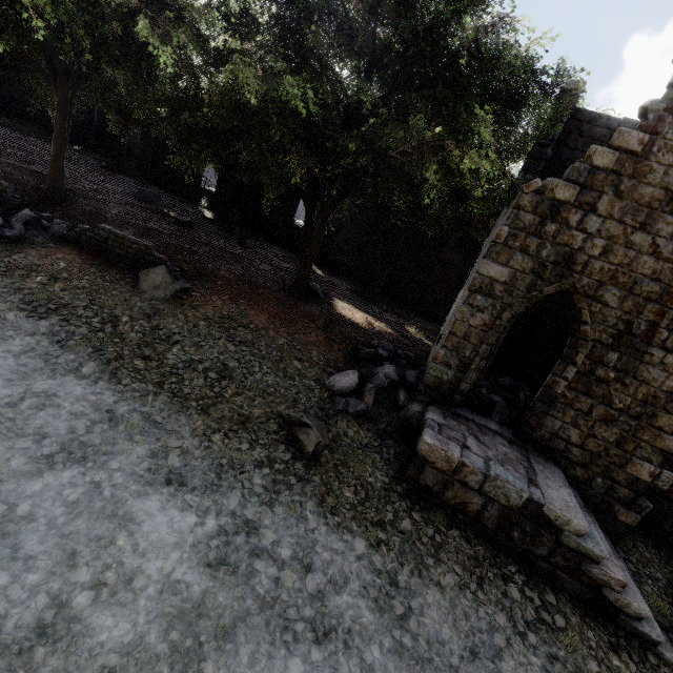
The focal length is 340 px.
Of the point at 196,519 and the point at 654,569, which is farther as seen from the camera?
the point at 654,569

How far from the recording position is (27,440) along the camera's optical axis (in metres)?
5.59

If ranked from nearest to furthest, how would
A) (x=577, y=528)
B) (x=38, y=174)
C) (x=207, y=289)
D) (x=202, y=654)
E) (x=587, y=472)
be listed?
(x=202, y=654) < (x=577, y=528) < (x=587, y=472) < (x=207, y=289) < (x=38, y=174)

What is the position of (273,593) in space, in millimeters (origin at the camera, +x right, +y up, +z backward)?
(-930, -3820, -5000)

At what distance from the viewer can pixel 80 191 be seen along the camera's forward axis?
1423cm

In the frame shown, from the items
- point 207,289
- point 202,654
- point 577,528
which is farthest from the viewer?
point 207,289

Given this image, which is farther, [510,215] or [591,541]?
[510,215]

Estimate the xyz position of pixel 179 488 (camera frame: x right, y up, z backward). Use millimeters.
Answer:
(-2706, -2616, -5793)

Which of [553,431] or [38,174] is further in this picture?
[38,174]

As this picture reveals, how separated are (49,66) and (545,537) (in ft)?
62.9

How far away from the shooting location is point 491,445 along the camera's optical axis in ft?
27.0

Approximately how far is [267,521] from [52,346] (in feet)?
19.5

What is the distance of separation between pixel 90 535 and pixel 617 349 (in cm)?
1073

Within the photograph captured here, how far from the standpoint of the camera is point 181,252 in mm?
12547

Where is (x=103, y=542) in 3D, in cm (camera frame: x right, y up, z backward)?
(-334, -295, -483)

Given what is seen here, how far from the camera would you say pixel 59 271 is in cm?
941

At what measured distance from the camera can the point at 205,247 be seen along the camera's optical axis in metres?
14.4

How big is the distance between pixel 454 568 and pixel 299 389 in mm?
5071

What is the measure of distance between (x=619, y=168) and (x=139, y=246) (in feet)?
41.4

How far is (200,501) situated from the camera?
226 inches

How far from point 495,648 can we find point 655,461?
5860mm

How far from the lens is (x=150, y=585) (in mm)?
4629

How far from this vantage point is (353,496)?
6.91 metres
